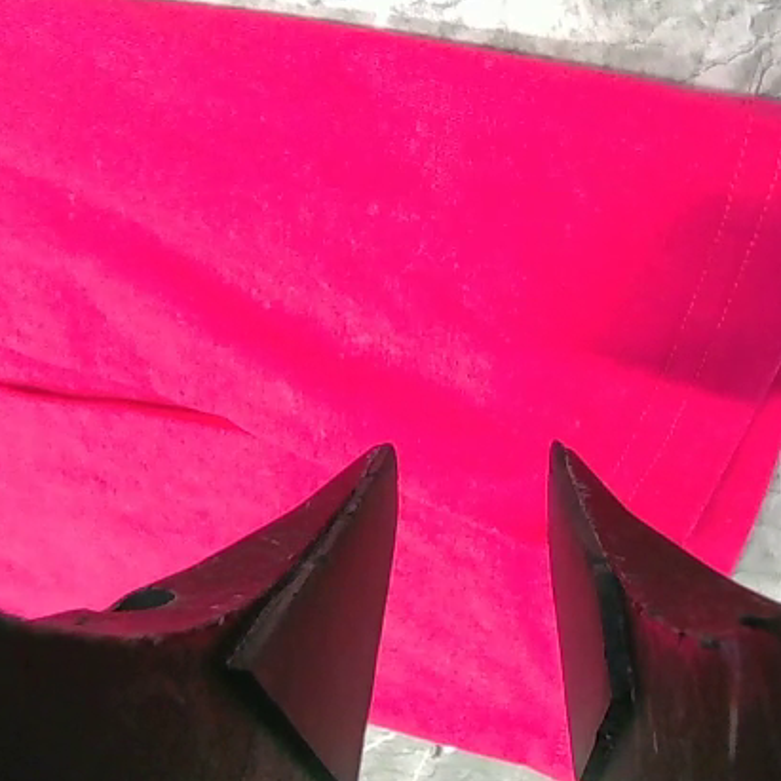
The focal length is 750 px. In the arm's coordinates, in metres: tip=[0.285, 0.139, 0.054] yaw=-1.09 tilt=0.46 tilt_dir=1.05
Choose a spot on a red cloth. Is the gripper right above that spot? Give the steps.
Red cloth: at (204, 251)
Going straight down, the gripper lands at: (514, 379)
Error right in the picture ≈ -0.077 m
Error up in the picture ≈ 0.027 m
Picture right, in the arm's axes = (cos(yaw), sin(yaw)) = (cos(-1.09), sin(-1.09)) = (0.462, -0.887)
Picture up, in the arm's axes = (-sin(yaw), cos(yaw)) = (0.887, 0.462)
Move = error right * picture right + error up * picture up = -0.077 * (0.462, -0.887) + 0.027 * (0.887, 0.462) = (-0.012, 0.081) m
Goal = tip + move = (0.285, 0.139) + (-0.012, 0.081) = (0.273, 0.220) m
Distance to move = sqrt((-0.012)^2 + 0.081^2) = 0.082 m
Lined up (within 0.02 m)? 0.082 >= 0.02, so no
